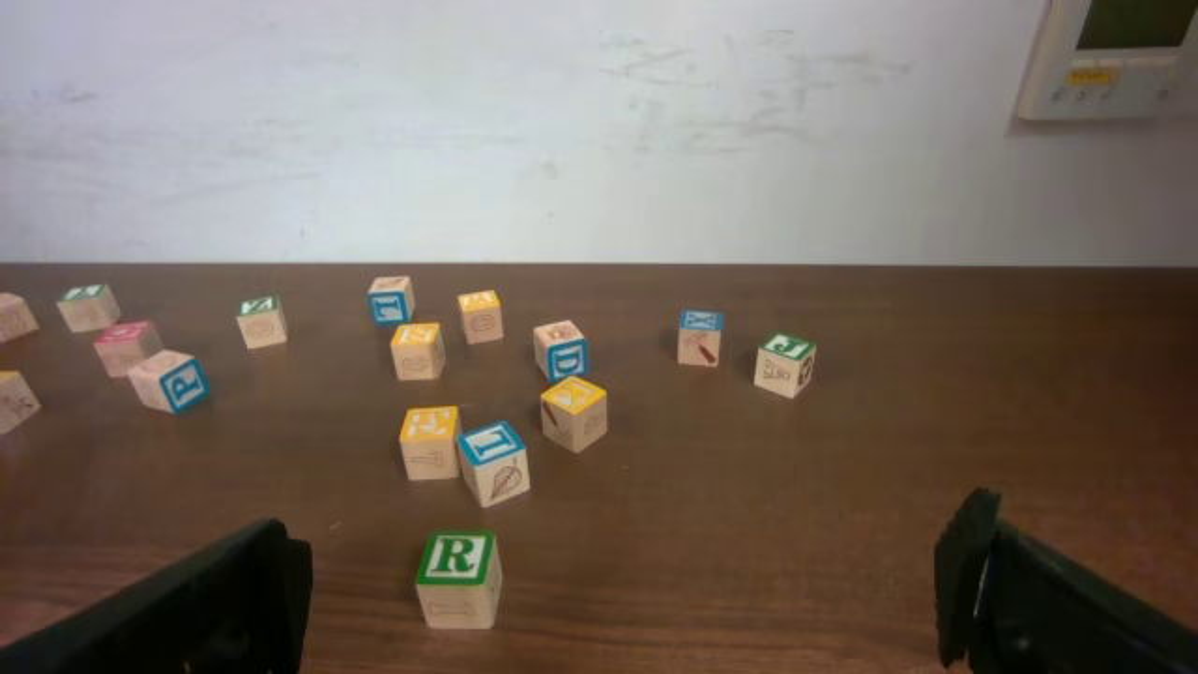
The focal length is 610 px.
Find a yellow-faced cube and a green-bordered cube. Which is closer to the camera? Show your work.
Yellow-faced cube: at (571, 401), depth ≈ 37.0 cm
Green-bordered cube: at (459, 577), depth ≈ 25.9 cm
Comparison: 25.9 < 37.0
Closer to the camera: green-bordered cube
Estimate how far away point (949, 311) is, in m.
0.525
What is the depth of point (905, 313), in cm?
52.3
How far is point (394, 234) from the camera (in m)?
0.632
